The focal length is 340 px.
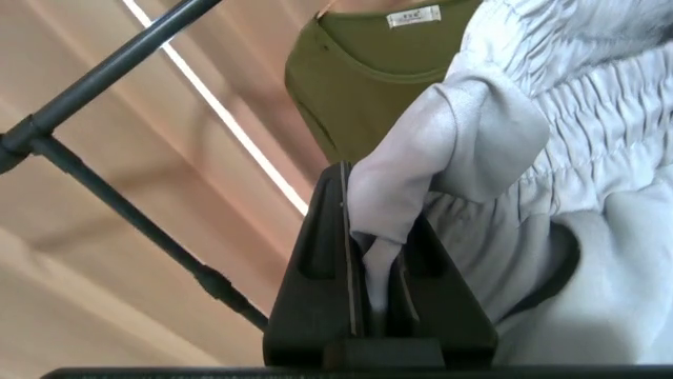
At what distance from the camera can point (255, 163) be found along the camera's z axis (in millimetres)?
601

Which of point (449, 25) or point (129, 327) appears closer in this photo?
point (449, 25)

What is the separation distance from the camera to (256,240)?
2.345ft

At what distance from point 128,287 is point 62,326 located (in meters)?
0.13

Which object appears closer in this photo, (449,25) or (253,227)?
(449,25)

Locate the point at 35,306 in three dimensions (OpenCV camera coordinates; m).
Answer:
(-0.519, 0.203, 0.589)

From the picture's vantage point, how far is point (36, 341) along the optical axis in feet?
2.07

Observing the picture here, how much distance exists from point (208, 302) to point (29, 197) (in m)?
0.37

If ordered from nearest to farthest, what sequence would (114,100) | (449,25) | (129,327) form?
(449,25), (114,100), (129,327)

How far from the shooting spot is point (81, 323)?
63.1cm

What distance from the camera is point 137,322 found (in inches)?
26.70

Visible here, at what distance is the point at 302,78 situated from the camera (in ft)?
1.76

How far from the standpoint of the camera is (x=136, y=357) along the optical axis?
71.2 centimetres

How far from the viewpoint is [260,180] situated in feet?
2.03

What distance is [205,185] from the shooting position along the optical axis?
62.1cm

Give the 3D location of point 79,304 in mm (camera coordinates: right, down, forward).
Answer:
(-461, 207, 614)

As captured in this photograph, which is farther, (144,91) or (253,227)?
(253,227)

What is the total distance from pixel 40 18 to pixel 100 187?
0.748 feet

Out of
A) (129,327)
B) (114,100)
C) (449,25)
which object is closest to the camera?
(449,25)

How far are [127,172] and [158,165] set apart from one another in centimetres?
4.7

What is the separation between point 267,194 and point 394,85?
31.1 centimetres

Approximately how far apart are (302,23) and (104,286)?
1.908ft

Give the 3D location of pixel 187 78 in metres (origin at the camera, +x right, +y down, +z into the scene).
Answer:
(-0.218, -0.168, 0.509)
